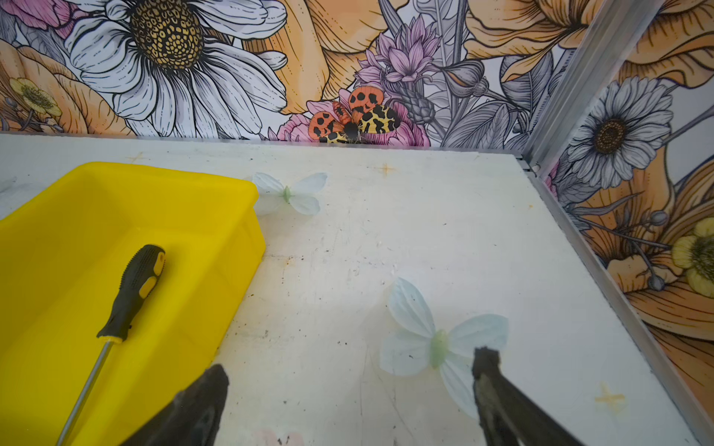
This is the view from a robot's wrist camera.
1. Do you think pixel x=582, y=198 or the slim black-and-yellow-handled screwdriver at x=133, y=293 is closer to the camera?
The slim black-and-yellow-handled screwdriver at x=133, y=293 is the nearer one.
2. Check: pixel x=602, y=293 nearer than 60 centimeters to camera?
yes
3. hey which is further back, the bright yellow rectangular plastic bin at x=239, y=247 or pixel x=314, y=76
Pixel x=314, y=76 is farther.
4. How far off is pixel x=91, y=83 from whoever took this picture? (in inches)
About 16 inches from the camera.
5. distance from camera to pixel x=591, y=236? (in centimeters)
33 centimeters, roughly.
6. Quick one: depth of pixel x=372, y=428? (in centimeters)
Maybe 17 centimeters.
